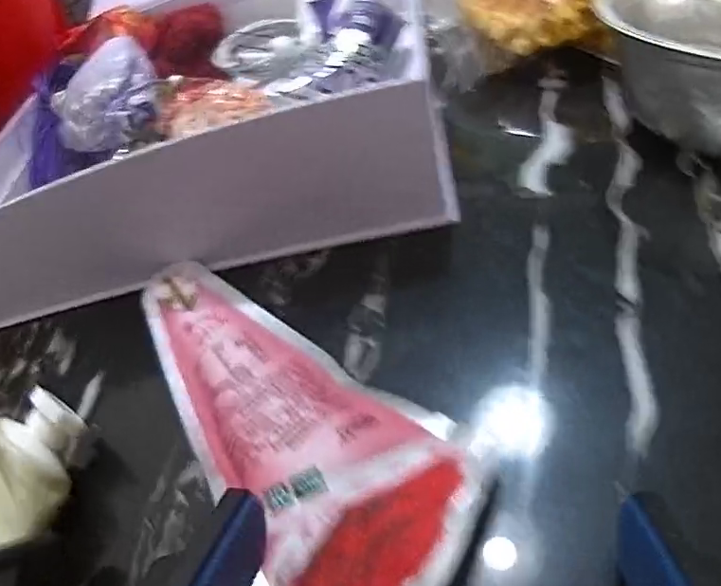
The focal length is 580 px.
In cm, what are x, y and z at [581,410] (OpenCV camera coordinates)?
(5.9, 3.1, 14.6)

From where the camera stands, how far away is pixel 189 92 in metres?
0.238

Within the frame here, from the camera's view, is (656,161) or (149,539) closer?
(149,539)

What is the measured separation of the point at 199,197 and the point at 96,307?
0.075m

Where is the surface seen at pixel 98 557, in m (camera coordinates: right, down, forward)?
(-0.083, 0.077, 0.152)

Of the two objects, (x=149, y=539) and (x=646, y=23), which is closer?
(x=149, y=539)

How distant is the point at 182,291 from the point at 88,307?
2.20 inches

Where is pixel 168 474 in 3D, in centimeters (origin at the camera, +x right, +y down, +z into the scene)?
(-6.0, 5.4, 16.6)

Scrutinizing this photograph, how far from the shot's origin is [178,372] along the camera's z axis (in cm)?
18.4

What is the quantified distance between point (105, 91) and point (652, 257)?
0.832ft

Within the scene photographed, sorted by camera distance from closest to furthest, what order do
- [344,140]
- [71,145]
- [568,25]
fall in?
1. [344,140]
2. [568,25]
3. [71,145]

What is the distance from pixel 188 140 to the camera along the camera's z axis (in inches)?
7.15

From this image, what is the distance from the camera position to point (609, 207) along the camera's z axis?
0.194 m

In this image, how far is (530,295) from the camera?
0.578 feet

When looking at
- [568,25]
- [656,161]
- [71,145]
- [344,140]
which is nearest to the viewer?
[344,140]

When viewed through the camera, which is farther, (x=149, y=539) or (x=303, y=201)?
(x=303, y=201)

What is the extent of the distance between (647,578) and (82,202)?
0.208 metres

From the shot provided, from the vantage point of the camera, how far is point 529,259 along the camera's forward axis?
18.7 cm

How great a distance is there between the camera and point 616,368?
151 millimetres

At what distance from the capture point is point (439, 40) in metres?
0.287

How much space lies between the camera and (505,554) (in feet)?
0.412

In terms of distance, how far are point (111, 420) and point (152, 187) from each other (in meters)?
0.081

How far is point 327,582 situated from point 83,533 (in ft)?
0.289
